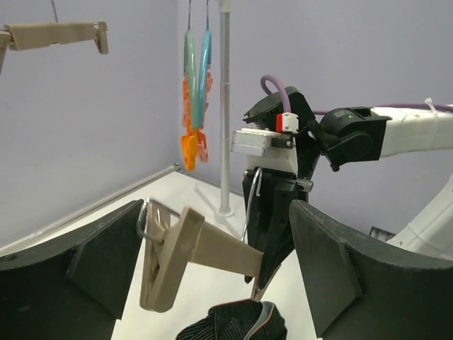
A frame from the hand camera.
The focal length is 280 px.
What lateral offset separates the underwear at 245,319 from the gripper's fingertips?
right: 1.5 in

0.68 in forward along the gripper axis — would that still leave it short of the underwear at 245,319?
yes

